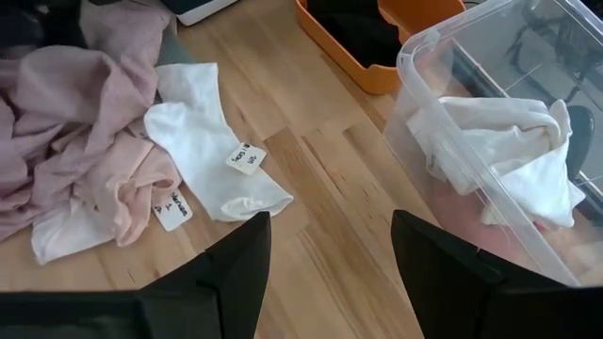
Ranking pixel (524, 133) and the white cloth at (203, 137) by distance from the camera, which comes out farther? Reply in plain English.
The white cloth at (203, 137), I'd say.

How far is pixel (285, 239) from where the picture was taken in cm? Reply in plain English.
About 35 centimeters from the camera.

Give the 3D distance separating pixel (11, 287) and the white cloth at (203, 137). (Unit: cm) Reply in plain English.
I'd say 26 centimeters.

From the camera's viewpoint, is pixel (446, 266) closer in than pixel (135, 37)?
yes

Depth of pixel (147, 112) from the viewer in cm? Reply in plain English.
I'd say 37 centimeters.

